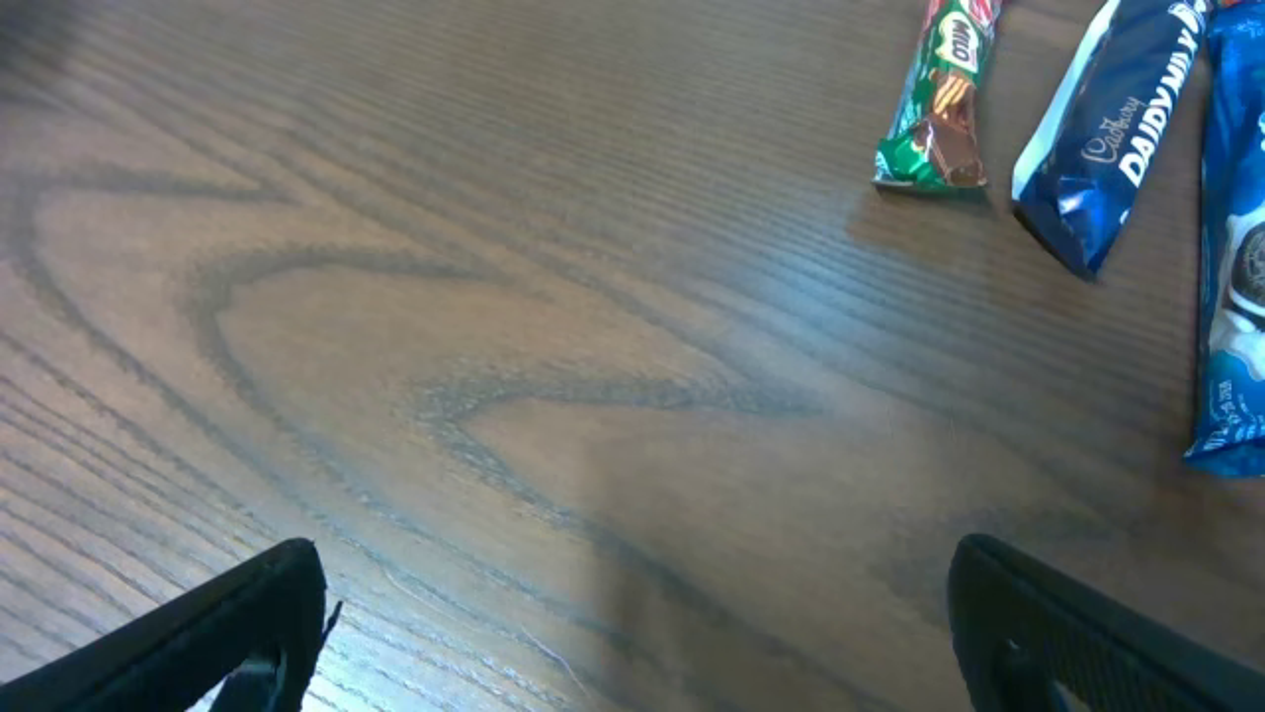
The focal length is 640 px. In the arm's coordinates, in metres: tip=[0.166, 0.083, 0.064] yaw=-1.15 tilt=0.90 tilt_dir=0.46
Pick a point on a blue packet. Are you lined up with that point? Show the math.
Blue packet: at (1088, 155)
Where the gripper would land if lowered straight down: (641, 627)
Offset right in the picture ≈ 0.134 m
Offset up in the picture ≈ 0.126 m
Picture right, in the arm's axes = (cos(yaw), sin(yaw)) = (cos(-1.15), sin(-1.15)) = (0.408, -0.913)
Picture up, in the arm's axes = (-sin(yaw), cos(yaw)) = (0.913, 0.408)
Move = offset right × picture right + offset up × picture up = 0.134 × (0.408, -0.913) + 0.126 × (0.913, 0.408) = (0.170, -0.071) m
New position = tip + move = (0.166, 0.083) + (0.170, -0.071) = (0.336, 0.012) m
Distance to move = √(0.170² + (-0.071)²) = 0.184 m
Lined up (within 0.02 m)? 0.184 ≥ 0.02, so no
